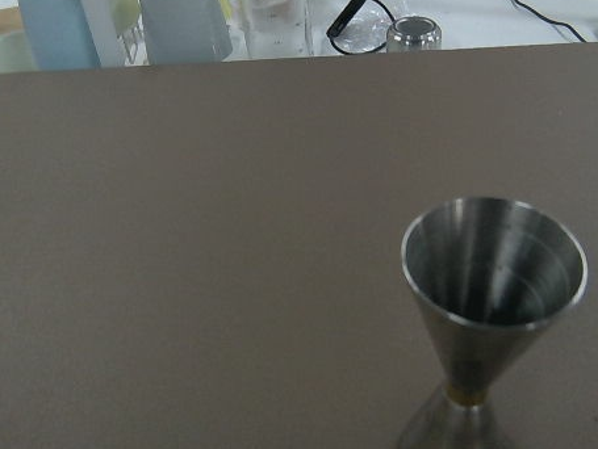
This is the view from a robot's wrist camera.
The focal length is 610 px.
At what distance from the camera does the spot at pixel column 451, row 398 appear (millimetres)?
It's 200 millimetres away.
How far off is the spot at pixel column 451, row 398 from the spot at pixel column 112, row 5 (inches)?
I'd say 17.9 inches.
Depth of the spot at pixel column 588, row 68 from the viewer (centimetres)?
The camera is 43.3 centimetres from the spot at pixel column 588, row 68.
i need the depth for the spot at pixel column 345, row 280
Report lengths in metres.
It's 0.308 metres away.
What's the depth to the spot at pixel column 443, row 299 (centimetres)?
Roughly 18.6 centimetres from the viewpoint.
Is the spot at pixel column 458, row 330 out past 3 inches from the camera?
yes
